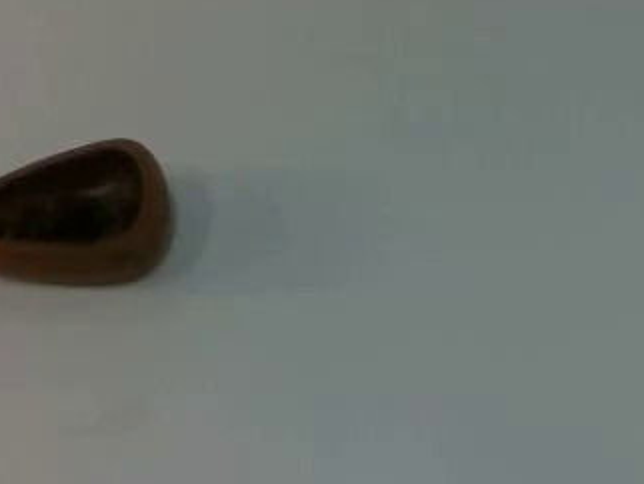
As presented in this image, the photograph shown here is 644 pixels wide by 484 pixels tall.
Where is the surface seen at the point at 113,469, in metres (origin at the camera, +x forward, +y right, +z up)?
(0.481, -0.081, -0.089)

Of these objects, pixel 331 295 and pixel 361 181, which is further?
pixel 361 181

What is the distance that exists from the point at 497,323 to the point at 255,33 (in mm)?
246

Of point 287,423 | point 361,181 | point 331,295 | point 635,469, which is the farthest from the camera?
point 361,181

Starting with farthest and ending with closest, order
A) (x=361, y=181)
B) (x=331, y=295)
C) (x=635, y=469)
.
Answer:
1. (x=361, y=181)
2. (x=331, y=295)
3. (x=635, y=469)

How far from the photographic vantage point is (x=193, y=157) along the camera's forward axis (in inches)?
23.83

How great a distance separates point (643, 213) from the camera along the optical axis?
53.4 cm

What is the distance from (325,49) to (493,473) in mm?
281

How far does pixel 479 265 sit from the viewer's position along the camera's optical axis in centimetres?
52.8

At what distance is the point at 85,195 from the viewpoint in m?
0.578

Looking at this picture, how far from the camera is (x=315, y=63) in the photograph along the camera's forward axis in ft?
2.114

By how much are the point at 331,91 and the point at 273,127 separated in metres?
0.037

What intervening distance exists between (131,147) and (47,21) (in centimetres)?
16.5

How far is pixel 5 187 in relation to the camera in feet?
1.863

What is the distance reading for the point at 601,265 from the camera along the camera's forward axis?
516mm

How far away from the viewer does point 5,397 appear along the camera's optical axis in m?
0.516

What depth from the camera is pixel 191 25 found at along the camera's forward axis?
0.682 m

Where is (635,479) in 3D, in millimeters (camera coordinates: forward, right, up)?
(440, 116, -88)

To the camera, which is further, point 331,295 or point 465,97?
point 465,97

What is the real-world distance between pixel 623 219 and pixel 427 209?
8.9cm

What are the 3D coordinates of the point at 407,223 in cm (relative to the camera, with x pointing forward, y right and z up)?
(55.2, 3.8, 0.9)

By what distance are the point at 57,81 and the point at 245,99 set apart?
0.340 feet

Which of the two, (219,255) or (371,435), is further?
(219,255)
